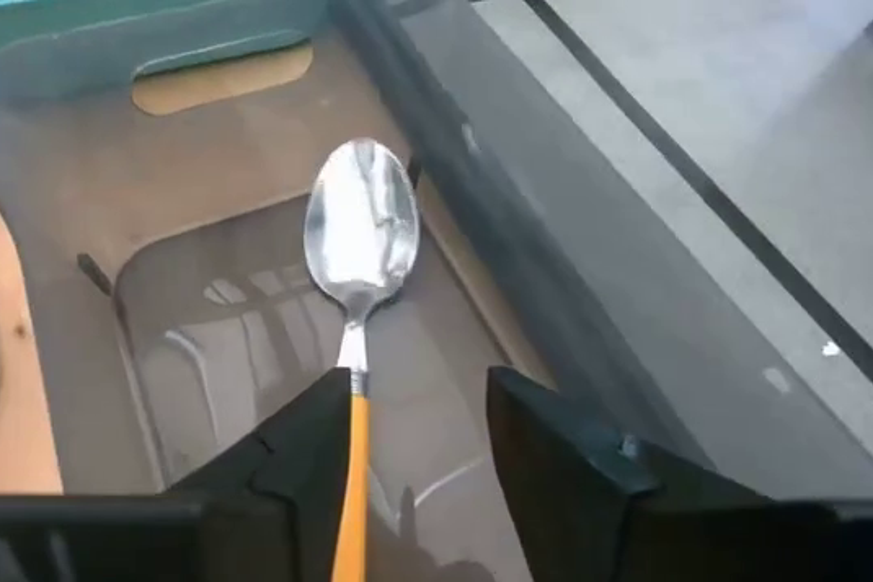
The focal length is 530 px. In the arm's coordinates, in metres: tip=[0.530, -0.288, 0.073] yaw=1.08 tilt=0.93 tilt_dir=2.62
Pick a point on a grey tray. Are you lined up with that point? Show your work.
Grey tray: at (234, 352)
Where the gripper would land if it went straight down: (391, 465)
Error right in the image ≈ -0.053 m
Error up in the image ≈ 0.036 m
Image right, in the arm's axes = (cos(yaw), sin(yaw)) = (cos(1.08), sin(1.08)) = (0.471, 0.882)
Image up, in the arm's axes = (-sin(yaw), cos(yaw)) = (-0.882, 0.471)
Move = error right * image right + error up * image up = -0.053 * (0.471, 0.882) + 0.036 * (-0.882, 0.471) = (-0.057, -0.030) m
Target = tip + move = (0.530, -0.288) + (-0.057, -0.030) = (0.473, -0.318) m
Distance to move = sqrt((-0.057)^2 + (-0.030)^2) = 0.064 m
Lined up (within 0.02 m)? 0.064 >= 0.02, so no
